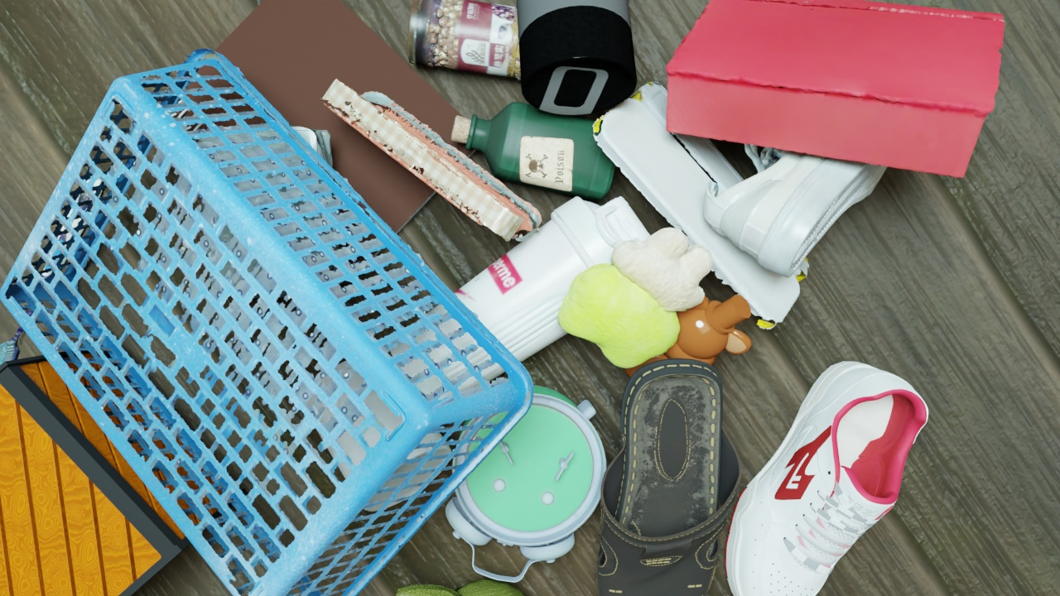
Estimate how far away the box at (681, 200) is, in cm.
61.1
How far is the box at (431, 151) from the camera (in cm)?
57.9
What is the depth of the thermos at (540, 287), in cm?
61.2
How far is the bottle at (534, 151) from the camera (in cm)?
61.9
